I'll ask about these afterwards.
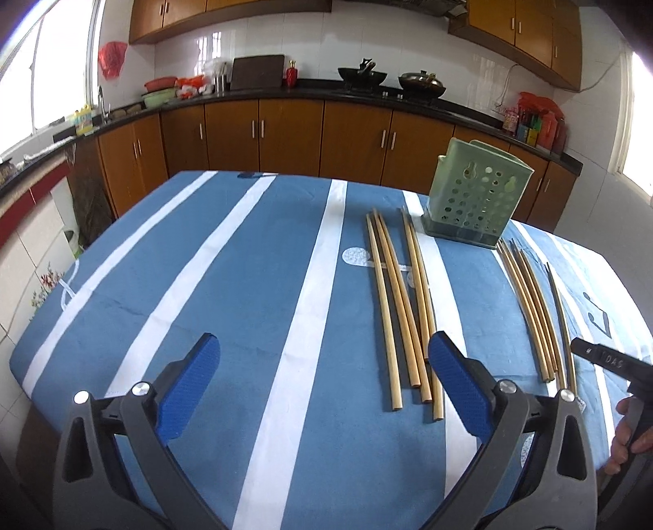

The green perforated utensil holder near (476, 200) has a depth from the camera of 29.2 cm.
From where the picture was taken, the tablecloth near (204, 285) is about 23.0 cm away.
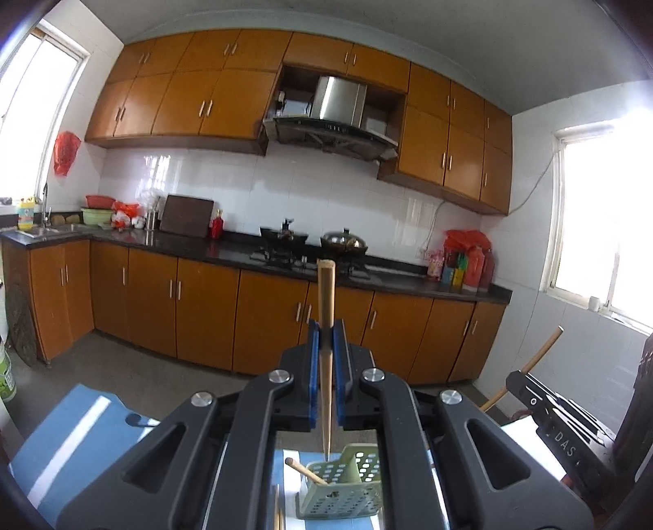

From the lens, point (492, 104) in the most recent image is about 151.6 cm away.
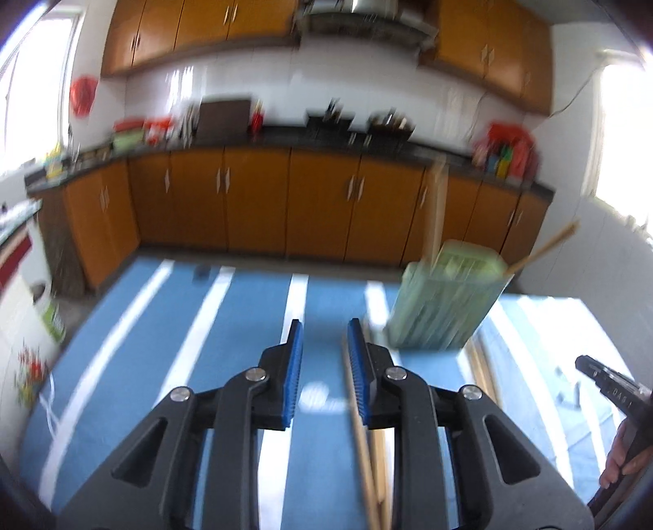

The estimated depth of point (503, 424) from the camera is 4.8 cm.
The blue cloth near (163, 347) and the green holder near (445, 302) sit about 37.4 cm from each other.
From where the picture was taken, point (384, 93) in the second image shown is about 150.7 cm away.
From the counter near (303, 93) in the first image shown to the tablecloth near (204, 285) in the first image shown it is 137.0 cm.
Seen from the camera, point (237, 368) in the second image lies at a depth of 141.1 cm.
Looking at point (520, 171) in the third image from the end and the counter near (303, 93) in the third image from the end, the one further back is the counter near (303, 93) in the third image from the end.
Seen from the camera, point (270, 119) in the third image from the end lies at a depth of 126.7 cm.
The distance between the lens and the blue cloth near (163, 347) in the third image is 28.3 cm.
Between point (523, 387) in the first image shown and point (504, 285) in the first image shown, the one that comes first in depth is point (523, 387) in the first image shown.
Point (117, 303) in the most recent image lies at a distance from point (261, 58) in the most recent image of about 193.3 cm.
